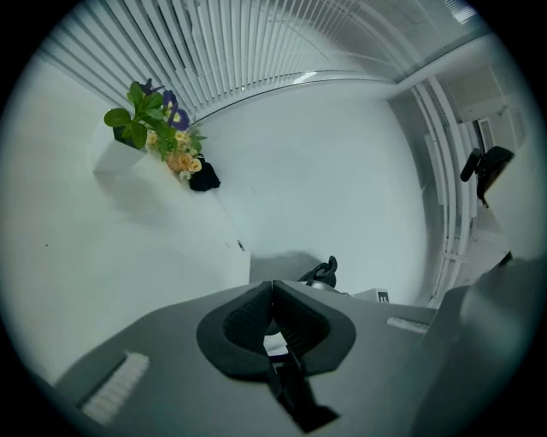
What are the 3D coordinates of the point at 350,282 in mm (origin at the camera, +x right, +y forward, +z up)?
(642, 915, -547)

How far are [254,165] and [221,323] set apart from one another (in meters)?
0.748

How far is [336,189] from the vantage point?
2.634 ft

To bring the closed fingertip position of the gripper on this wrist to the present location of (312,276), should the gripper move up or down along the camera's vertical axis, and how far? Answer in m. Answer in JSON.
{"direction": "down", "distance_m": 0.230}

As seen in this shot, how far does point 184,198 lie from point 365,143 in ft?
3.985

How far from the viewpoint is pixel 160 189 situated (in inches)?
9.05

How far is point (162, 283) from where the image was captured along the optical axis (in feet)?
0.445

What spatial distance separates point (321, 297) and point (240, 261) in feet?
1.583

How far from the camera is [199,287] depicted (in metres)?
0.206

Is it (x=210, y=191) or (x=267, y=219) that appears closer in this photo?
(x=210, y=191)

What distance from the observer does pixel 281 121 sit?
0.692m

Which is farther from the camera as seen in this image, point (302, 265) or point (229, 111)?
point (302, 265)

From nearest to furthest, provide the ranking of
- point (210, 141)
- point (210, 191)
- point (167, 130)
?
point (167, 130)
point (210, 141)
point (210, 191)

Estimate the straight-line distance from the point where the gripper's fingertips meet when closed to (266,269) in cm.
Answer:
72.7

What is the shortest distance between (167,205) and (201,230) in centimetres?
12.1

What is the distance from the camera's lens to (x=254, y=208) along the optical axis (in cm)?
73.0

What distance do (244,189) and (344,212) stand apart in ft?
2.208

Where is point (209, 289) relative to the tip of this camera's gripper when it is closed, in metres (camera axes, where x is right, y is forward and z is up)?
(-0.140, 0.118, -0.097)

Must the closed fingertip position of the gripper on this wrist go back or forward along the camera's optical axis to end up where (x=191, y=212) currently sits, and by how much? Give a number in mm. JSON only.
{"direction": "forward", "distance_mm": 223}

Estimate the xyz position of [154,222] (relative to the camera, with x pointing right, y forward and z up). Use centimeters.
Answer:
(-20.9, 17.7, -1.0)

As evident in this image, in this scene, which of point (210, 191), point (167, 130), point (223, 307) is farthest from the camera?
point (210, 191)

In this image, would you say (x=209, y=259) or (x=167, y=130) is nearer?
(x=167, y=130)

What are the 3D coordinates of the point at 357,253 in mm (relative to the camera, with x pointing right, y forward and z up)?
(660, 891, -294)

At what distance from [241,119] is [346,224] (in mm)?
904

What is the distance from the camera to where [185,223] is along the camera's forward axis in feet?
0.899

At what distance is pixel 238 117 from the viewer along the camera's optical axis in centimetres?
46.5

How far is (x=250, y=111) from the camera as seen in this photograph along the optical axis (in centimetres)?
48.4
